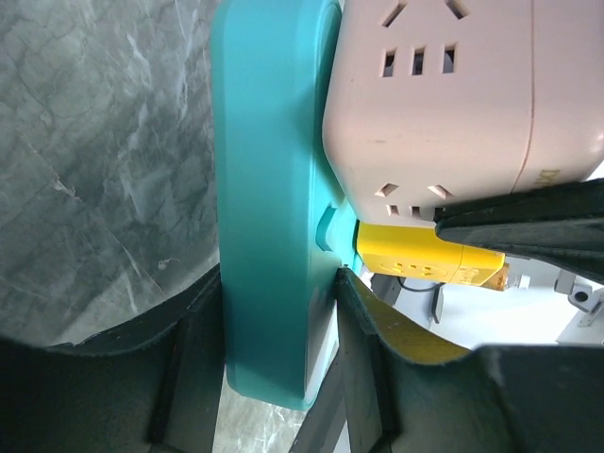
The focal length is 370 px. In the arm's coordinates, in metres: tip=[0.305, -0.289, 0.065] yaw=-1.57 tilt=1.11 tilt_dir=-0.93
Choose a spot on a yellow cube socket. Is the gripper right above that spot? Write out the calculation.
Yellow cube socket: pixel (391, 250)
Where the gripper would land: (187, 245)
Offset right in the image ≈ 0.039 m
Offset up in the image ≈ 0.004 m
Image right, in the arm's axes = (cos(yaw), sin(yaw)) = (cos(-1.57), sin(-1.57)) = (0.001, -1.000)
Image up, in the arm's axes = (-sin(yaw), cos(yaw)) = (1.000, 0.001)
Move = offset right × image right + offset up × image up = 0.039 × (0.001, -1.000) + 0.004 × (1.000, 0.001) = (0.004, -0.039) m
Target = tip + move = (0.305, -0.289) + (0.004, -0.039) = (0.309, -0.328) m
Distance to move = √(0.004² + (-0.039)²) = 0.039 m
Lined up (within 0.02 m)? 0.039 ≥ 0.02, so no
